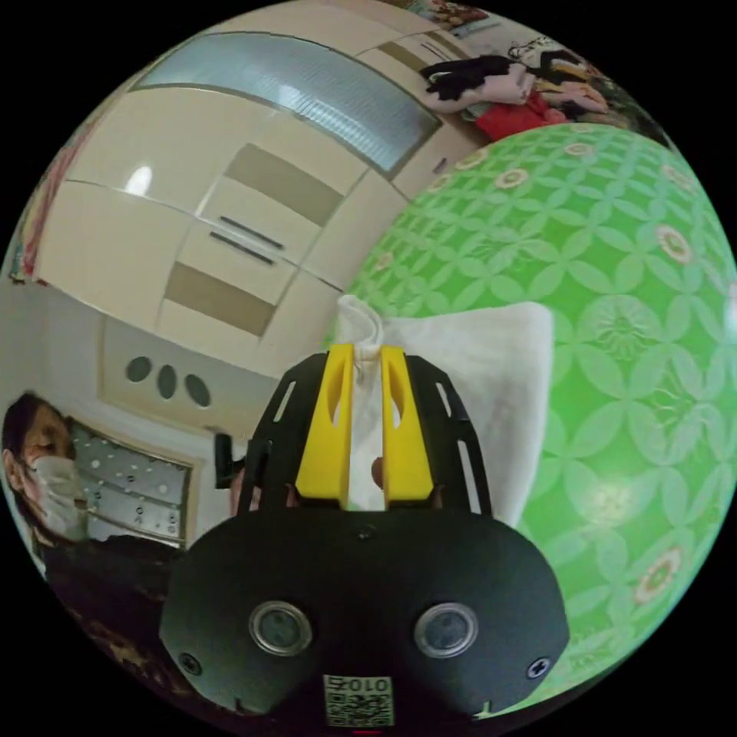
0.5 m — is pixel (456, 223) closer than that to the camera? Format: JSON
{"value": true}
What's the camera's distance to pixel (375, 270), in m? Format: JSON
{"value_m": 0.476}
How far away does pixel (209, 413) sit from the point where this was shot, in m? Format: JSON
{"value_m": 1.498}
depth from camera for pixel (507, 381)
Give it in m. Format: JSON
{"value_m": 0.163}
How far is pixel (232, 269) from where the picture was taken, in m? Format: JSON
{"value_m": 0.562}
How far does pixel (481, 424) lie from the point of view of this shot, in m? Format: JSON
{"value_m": 0.171}
